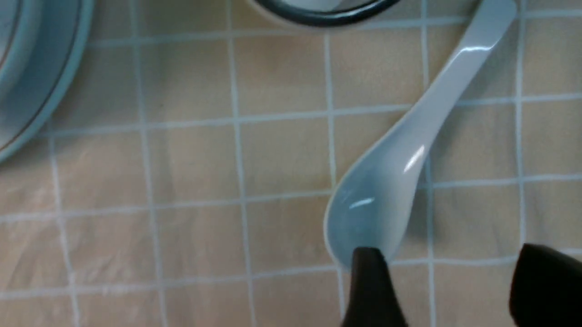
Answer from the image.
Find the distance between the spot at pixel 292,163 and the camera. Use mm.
212 mm
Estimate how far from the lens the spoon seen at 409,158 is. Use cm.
20.5 cm
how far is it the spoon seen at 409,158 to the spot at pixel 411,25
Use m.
0.065 m
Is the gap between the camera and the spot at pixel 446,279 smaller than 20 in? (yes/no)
yes
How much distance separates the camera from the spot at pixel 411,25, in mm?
203 mm
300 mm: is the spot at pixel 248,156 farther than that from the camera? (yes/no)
no
